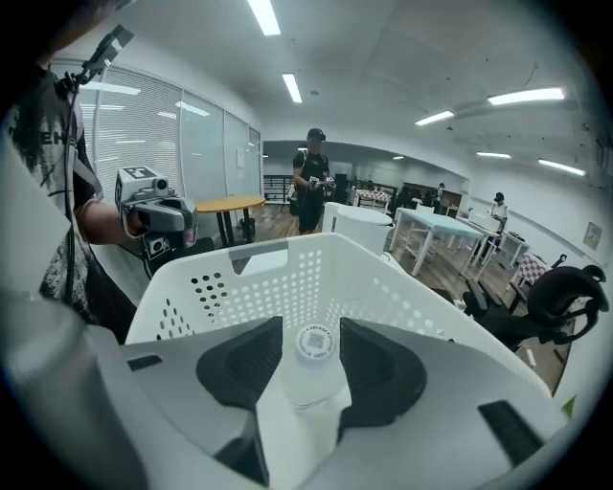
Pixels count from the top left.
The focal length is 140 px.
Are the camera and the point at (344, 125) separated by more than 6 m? No.
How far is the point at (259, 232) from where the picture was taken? Looks like 2.86 m.
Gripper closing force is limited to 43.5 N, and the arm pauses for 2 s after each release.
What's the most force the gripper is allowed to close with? The gripper's closing force is limited to 43.5 N.
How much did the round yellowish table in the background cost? Can't tell from the photo.
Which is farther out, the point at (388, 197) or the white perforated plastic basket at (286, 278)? The point at (388, 197).
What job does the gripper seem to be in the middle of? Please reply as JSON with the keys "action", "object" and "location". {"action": "picking up or putting down", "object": "white bottle", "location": "white plastic basket"}
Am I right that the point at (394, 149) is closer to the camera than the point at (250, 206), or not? No.
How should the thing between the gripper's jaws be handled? Hold it upright with a gentle but steady grip so that it doesn't slip or get squashed.
